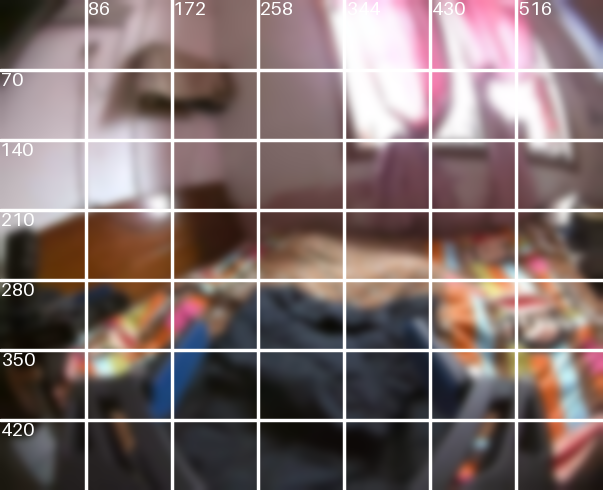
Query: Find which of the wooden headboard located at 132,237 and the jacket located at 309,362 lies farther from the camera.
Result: The wooden headboard
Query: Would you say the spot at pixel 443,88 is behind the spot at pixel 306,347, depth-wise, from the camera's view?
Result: Yes
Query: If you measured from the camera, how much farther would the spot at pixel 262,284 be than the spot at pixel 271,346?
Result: About 45.2 cm
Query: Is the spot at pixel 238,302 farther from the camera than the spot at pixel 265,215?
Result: No
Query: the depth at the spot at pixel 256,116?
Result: About 135.9 cm
